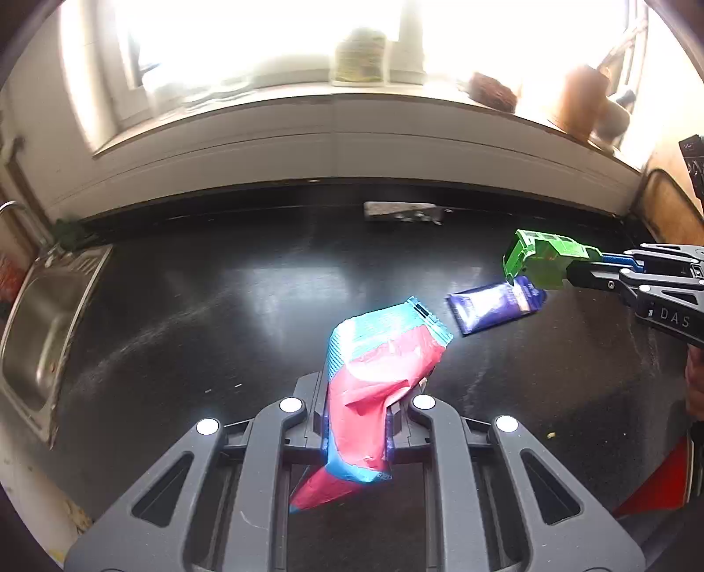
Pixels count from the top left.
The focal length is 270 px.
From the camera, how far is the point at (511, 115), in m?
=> approx. 0.280 m
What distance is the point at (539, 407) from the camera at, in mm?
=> approx. 221 mm
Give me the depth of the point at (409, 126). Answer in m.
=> approx. 0.316 m
